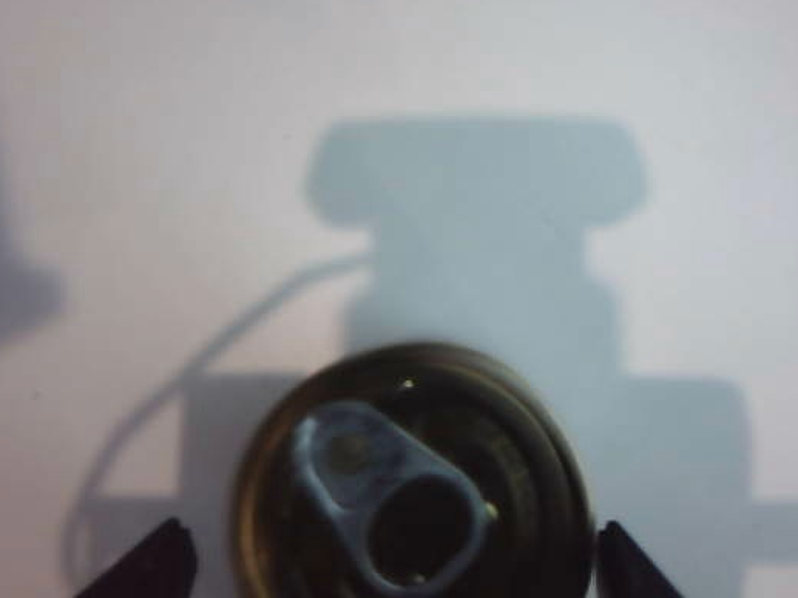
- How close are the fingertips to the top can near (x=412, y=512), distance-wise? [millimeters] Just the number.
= 11
